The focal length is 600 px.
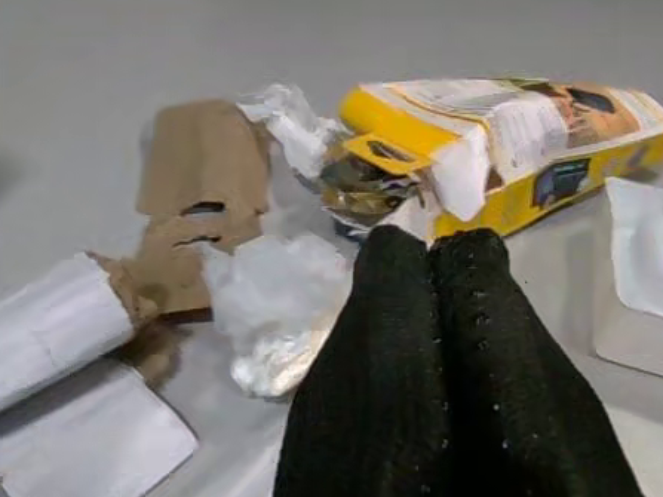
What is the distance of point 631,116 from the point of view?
30.8cm

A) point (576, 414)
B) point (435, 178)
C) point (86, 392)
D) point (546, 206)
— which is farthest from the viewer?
point (546, 206)

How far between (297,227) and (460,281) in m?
0.22

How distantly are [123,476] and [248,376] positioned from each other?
1.84 inches

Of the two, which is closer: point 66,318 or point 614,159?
point 66,318

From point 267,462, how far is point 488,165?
0.495ft

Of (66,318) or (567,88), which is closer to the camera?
(66,318)

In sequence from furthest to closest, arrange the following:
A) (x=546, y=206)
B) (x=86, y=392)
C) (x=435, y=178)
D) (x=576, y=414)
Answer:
(x=546, y=206) > (x=435, y=178) > (x=86, y=392) > (x=576, y=414)

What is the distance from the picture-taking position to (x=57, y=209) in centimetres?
29.9

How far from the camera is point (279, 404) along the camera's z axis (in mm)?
214

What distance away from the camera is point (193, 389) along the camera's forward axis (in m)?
0.22

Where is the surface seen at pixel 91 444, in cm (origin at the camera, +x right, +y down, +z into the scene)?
(-7.1, 5.8, 19.1)

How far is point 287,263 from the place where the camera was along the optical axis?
0.668ft

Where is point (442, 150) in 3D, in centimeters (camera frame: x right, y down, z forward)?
(4.8, -4.3, 25.8)

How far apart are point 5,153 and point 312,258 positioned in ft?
0.72

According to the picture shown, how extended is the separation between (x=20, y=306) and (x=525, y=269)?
0.686 ft

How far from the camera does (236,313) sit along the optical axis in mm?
207

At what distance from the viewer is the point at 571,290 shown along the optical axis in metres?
0.27

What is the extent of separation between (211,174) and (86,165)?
0.07m

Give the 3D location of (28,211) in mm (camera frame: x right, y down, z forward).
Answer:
(-142, -18, 296)

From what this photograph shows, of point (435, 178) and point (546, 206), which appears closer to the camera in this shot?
point (435, 178)

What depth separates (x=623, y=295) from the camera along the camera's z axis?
0.23 m

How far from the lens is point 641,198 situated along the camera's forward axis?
28.2cm
